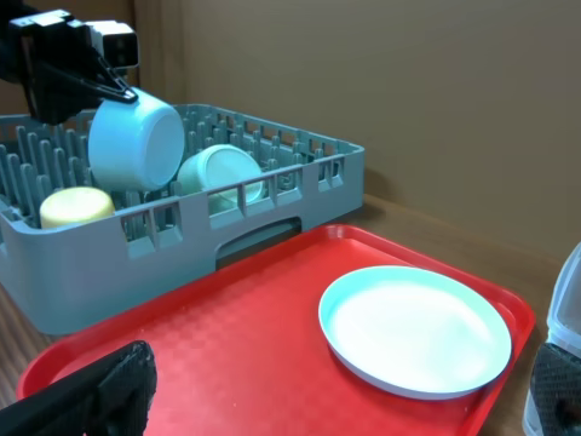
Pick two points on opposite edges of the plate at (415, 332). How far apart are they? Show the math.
Physical size ≈ 17.9 cm
Opposite edges: (320, 301), (506, 363)
Size in pixels = √((506 - 320)² + (363 - 301)²) = 196 px
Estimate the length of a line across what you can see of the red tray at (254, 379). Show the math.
Physical size ≈ 41.3 cm
Opposite edges: (86, 330), (530, 330)
Size in pixels = 530 - 86 = 444 px
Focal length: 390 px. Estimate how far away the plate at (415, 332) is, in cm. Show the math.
Depth = focal length · physical size / size in pixels = 390 · 17.9 / 196 = 35.6 cm
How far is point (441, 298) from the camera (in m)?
0.438
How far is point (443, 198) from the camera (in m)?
0.659
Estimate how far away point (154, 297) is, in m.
0.405
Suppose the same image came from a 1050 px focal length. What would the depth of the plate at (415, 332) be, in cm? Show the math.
Depth = focal length · physical size / size in pixels = 1050 · 17.9 / 196 = 95.9 cm
